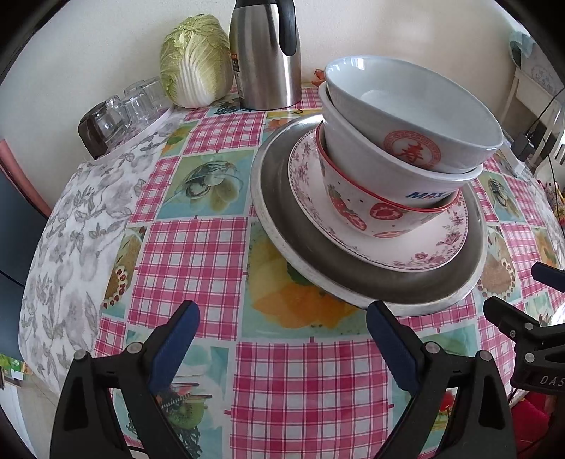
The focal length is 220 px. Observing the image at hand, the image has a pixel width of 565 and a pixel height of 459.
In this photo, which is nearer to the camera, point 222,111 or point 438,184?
point 438,184

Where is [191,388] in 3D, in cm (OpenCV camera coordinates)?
(-7.5, 12.1, 13.9)

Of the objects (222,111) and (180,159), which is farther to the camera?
(222,111)

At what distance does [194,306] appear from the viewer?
105 millimetres

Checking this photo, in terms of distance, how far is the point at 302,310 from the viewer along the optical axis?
0.173 m

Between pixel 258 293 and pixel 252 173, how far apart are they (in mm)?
101

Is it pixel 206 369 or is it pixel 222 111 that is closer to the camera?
pixel 206 369

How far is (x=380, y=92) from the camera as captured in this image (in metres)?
0.117

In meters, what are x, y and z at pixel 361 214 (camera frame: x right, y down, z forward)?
(0.051, -0.018, 0.131)

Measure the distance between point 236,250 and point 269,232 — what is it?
74 millimetres

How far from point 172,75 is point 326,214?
15.31 inches

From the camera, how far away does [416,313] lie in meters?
0.112

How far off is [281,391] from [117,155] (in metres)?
0.489

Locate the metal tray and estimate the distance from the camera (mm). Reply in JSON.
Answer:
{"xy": [318, 254], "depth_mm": 138}

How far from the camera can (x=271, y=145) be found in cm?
18.6

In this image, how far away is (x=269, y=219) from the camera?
0.145m

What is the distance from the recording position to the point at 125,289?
0.620 ft

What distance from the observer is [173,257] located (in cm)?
20.6

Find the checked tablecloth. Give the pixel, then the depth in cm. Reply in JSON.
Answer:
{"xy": [197, 254], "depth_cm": 20.6}
